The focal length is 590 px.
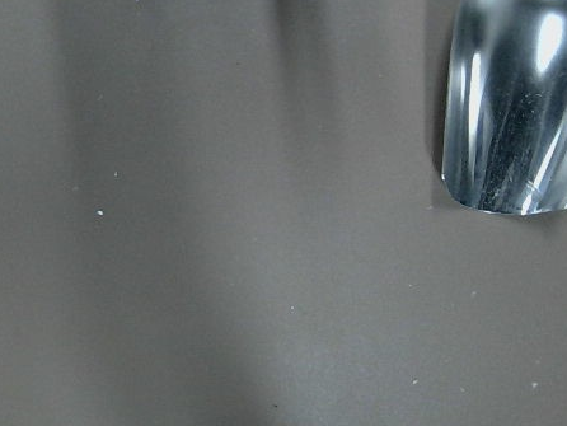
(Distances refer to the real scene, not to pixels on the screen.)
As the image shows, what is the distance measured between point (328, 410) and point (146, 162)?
6.84 inches

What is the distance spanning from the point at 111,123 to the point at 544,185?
0.233 metres

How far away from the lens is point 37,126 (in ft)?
1.043

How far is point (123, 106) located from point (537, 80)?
8.48 inches

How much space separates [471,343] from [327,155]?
13.3 cm

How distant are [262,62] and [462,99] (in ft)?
0.349

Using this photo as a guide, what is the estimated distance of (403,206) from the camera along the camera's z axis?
0.328 meters

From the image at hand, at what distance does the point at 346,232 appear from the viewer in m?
0.329

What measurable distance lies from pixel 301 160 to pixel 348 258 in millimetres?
61

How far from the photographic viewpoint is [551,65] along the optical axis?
0.296m

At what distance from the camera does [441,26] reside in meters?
0.318

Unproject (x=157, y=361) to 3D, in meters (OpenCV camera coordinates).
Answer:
(-0.072, 0.085, 0.333)

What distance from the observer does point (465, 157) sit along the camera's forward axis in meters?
0.312

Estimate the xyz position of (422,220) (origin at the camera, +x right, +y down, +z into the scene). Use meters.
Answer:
(0.077, 0.004, 0.329)

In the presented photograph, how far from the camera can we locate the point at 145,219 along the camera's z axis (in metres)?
0.325

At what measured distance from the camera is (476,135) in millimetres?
308

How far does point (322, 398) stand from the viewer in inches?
13.30

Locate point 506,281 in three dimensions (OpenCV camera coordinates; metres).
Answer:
(0.124, 0.038, 0.334)
